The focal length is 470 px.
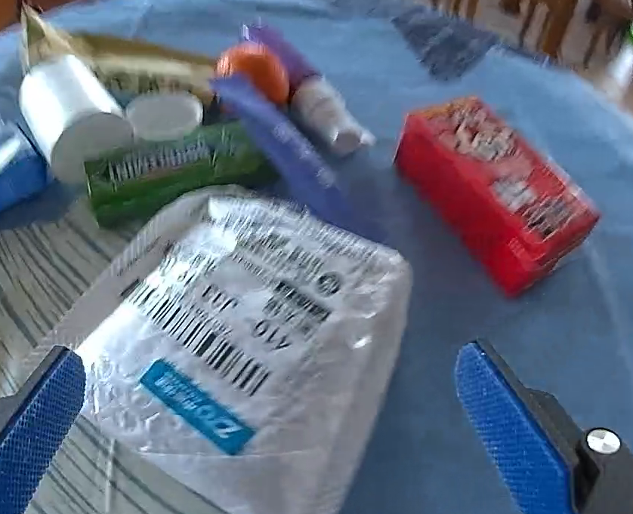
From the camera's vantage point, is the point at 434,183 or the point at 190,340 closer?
the point at 190,340

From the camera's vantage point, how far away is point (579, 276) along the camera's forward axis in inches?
7.37

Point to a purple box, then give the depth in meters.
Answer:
[296, 161], 0.167 meters

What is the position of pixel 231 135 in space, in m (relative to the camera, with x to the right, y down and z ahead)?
(-0.032, -0.047, 0.174)

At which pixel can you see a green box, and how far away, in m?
[175, 176], 0.164 m

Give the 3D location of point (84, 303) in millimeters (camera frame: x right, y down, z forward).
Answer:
(-74, 16, 137)

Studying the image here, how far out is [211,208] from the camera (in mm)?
150

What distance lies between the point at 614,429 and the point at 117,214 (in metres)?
0.204

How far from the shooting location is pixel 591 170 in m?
0.238

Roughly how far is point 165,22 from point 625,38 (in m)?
3.497

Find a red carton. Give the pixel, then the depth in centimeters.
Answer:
(496,195), 16.6 centimeters

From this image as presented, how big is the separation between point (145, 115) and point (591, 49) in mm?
2816

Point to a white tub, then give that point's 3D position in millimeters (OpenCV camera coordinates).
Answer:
(73, 123), at (-90, -49, 151)

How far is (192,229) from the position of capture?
0.146 metres

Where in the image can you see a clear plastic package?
(258,342)

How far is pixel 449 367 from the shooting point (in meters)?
0.153

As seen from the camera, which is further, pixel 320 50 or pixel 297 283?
pixel 320 50

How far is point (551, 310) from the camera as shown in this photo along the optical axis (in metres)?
0.174

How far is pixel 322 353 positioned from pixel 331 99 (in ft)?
0.422

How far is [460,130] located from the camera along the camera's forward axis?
18.6 cm

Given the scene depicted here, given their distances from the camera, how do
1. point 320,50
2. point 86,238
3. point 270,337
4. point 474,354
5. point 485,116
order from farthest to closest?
point 320,50, point 485,116, point 86,238, point 270,337, point 474,354

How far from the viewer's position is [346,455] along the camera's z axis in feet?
0.396

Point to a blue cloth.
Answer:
[545, 380]
